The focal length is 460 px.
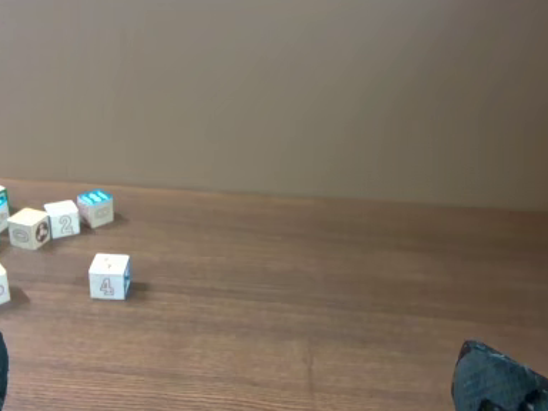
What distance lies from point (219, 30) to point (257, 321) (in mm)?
347

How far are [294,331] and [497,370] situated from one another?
1.048ft

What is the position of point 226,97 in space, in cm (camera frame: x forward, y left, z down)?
(58.3, 6.2, -13.7)

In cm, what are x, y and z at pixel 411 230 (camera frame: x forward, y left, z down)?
(59.2, -16.9, 3.1)

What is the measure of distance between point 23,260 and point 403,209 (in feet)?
1.555

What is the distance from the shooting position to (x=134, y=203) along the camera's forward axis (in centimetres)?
57.5

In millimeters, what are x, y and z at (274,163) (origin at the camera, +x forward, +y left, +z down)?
(628, 0, -57)

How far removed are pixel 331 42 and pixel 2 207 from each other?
42.4 cm

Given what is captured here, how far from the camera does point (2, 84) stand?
0.552m

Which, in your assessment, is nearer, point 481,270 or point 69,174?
point 481,270

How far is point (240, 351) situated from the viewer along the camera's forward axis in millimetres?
365

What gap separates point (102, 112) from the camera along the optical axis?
1.899 ft

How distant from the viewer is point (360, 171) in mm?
643

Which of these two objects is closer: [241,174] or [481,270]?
[481,270]

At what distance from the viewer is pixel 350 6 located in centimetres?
54.8

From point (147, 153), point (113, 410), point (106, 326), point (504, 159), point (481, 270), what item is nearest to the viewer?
point (113, 410)

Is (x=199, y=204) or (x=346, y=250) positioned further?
(x=199, y=204)

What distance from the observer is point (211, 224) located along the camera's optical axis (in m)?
0.547

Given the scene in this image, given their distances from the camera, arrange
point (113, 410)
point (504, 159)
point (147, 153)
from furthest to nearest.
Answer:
point (504, 159) > point (147, 153) > point (113, 410)

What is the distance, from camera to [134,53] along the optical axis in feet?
1.803

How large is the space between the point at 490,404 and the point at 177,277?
38.1 cm

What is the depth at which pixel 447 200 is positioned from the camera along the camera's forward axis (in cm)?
67.3

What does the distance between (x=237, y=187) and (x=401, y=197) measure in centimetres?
23.0
